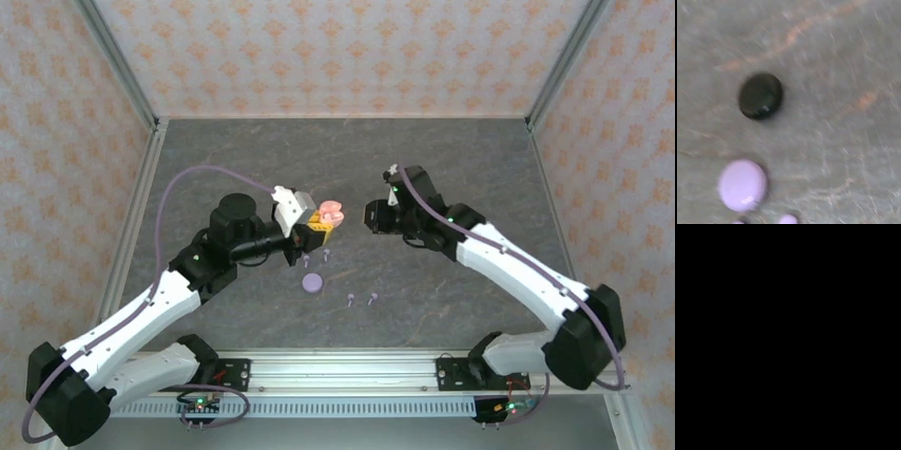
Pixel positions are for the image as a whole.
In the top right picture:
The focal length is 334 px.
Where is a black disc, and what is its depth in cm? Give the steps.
Location: (761, 95)
Edge pixels: (761, 72), (761, 119)
Span in the image = 119 − 72 = 47 px
True span ≈ 4.8 cm
Distance from the camera = focal length × true span ÷ span in the image = 334 × 4.8 ÷ 47 = 34.1 cm
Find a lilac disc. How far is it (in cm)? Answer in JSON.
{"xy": [742, 185], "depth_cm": 31.0}
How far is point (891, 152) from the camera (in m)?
0.275
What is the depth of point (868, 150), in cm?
28.3
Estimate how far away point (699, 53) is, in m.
0.404
